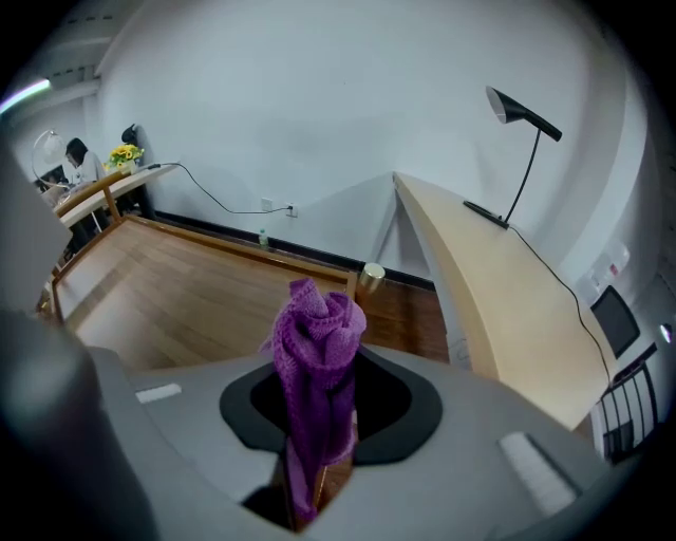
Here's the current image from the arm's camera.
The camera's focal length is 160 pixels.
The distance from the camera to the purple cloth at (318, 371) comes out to 7.1 centimetres.
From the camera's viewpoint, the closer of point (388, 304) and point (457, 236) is point (457, 236).
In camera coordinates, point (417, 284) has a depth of 112.0 centimetres.
